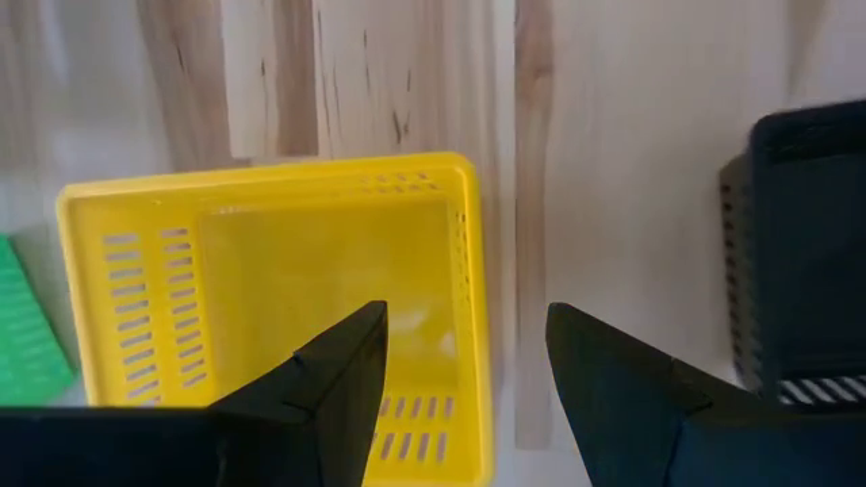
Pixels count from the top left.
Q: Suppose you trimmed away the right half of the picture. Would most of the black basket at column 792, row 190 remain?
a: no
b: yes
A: a
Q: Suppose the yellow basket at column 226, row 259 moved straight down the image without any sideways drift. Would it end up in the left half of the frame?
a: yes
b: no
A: a
